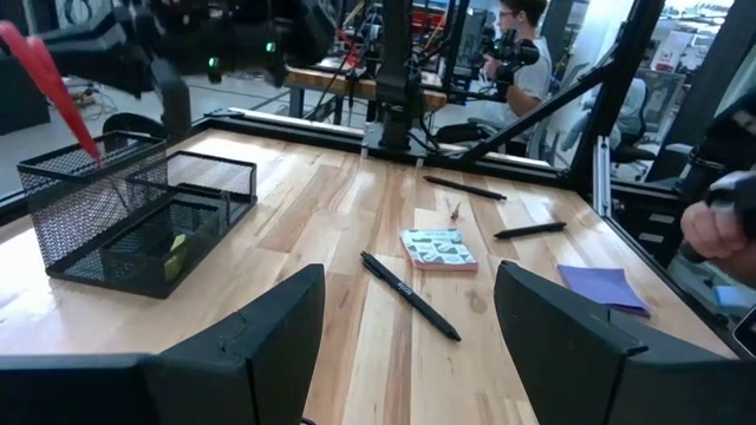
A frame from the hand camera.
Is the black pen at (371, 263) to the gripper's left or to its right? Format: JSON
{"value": "left"}
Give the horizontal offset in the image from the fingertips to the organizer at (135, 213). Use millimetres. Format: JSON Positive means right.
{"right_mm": -238}
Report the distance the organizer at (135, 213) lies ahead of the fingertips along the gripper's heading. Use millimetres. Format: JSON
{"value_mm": 234}
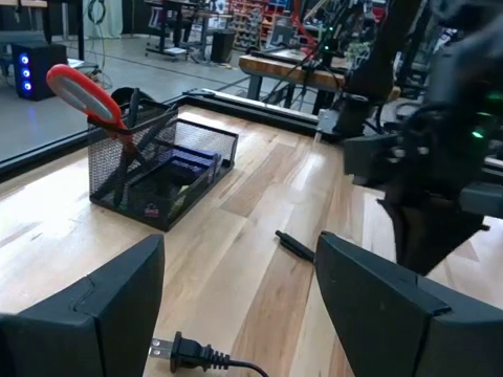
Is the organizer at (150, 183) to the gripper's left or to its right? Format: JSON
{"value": "left"}
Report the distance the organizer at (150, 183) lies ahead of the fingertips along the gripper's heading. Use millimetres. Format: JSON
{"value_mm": 277}
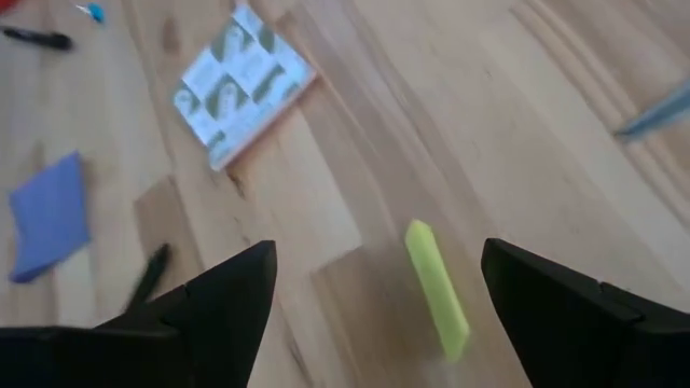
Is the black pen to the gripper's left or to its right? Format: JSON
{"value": "left"}
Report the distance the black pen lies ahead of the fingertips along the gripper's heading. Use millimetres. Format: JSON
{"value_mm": 239}
